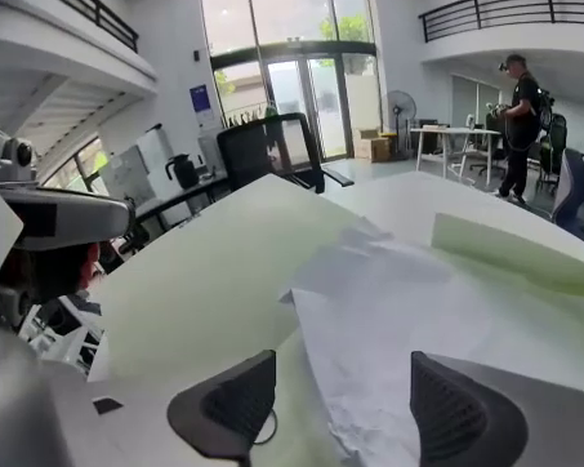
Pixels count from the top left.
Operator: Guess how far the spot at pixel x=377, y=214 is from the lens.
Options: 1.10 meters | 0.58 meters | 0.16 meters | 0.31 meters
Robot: 0.31 meters
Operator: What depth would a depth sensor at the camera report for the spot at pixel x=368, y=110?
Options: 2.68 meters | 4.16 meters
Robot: 4.16 meters
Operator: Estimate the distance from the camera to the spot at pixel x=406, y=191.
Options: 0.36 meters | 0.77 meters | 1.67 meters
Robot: 0.36 meters
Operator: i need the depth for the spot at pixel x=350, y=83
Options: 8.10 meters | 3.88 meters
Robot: 3.88 meters
